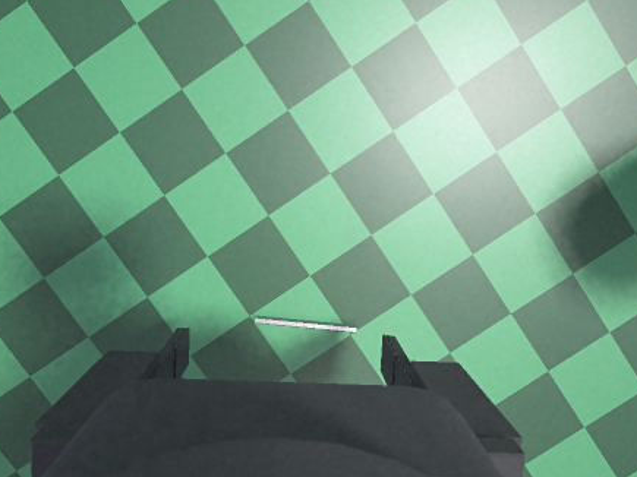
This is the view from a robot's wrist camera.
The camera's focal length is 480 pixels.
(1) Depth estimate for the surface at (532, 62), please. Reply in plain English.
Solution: In this image, the depth of the surface at (532, 62) is roughly 18.7 cm.
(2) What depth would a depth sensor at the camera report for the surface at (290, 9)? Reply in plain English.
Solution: In camera coordinates, the surface at (290, 9) has a depth of 18.0 cm.
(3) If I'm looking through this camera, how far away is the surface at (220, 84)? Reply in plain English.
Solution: The surface at (220, 84) has a depth from the camera of 18.3 cm.
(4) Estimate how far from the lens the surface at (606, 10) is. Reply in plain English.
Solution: The image puts the surface at (606, 10) at a depth of 18.5 cm.
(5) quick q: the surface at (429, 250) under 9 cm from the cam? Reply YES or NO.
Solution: NO
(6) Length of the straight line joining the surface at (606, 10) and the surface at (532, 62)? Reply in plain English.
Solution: The real-world distance between the surface at (606, 10) and the surface at (532, 62) is approximately 3.4 cm.
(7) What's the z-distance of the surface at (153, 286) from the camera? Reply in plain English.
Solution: From the look of it, the surface at (153, 286) is 19.3 cm from the camera.
